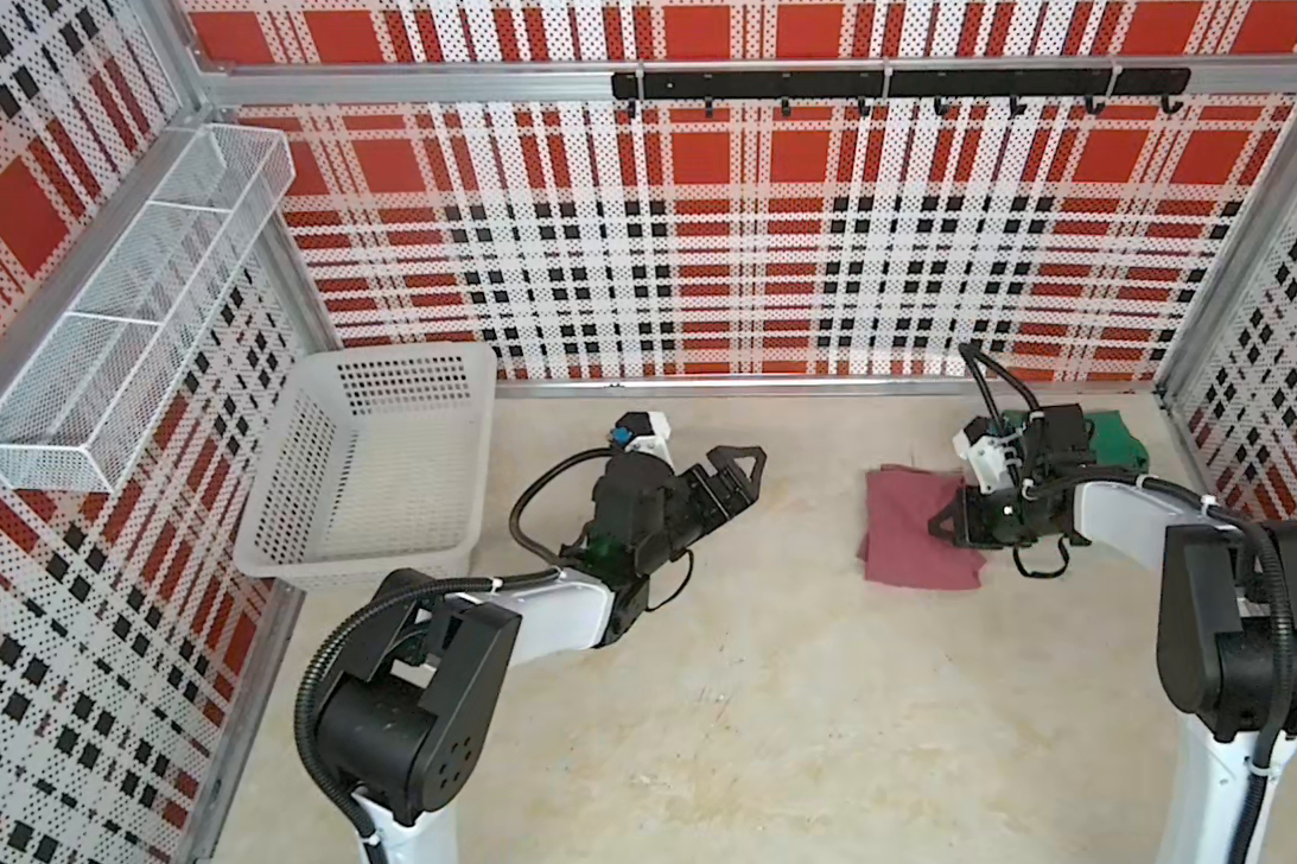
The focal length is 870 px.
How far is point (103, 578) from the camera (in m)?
0.796
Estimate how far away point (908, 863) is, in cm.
83.8
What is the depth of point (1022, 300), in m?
1.185
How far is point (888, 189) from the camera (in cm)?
105.1
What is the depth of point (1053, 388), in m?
1.265
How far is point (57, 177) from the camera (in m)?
0.741
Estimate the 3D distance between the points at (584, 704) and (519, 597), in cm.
37.3
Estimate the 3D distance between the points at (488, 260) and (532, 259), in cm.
5.6
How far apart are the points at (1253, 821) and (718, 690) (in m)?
0.508
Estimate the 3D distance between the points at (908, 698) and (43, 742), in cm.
79.4
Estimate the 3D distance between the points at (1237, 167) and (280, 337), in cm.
118.5
